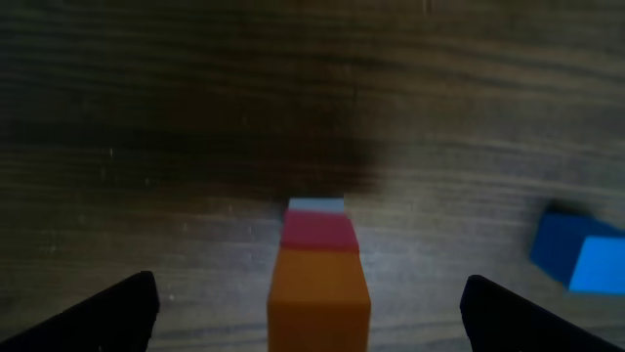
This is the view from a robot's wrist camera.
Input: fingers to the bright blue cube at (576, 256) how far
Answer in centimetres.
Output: 12 cm
